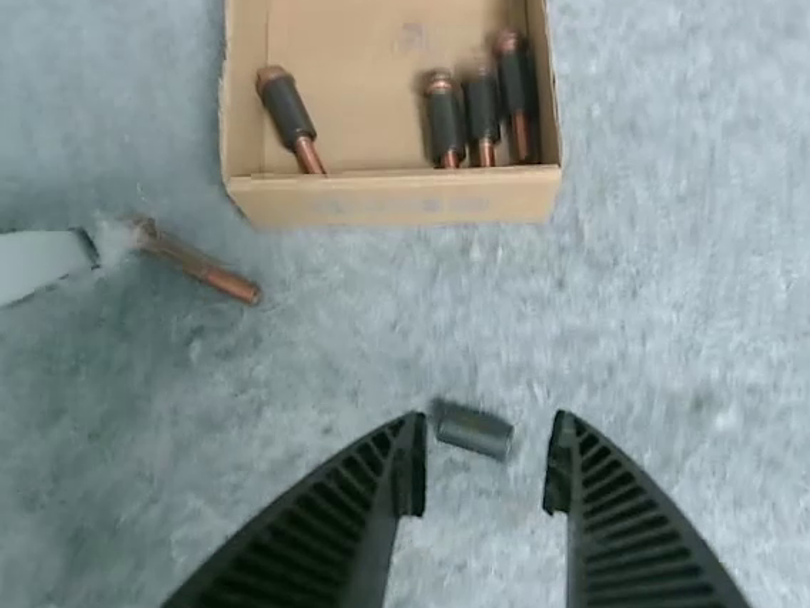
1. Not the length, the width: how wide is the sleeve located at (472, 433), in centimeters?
1.9
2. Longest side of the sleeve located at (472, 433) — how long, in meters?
0.042
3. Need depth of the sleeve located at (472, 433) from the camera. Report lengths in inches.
11.7
